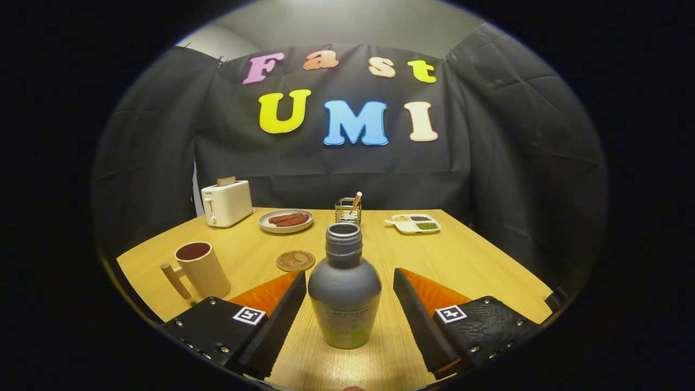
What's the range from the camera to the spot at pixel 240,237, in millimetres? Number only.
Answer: 473
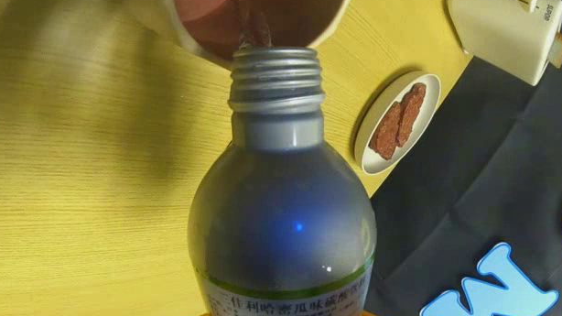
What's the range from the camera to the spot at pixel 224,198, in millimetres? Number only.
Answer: 81
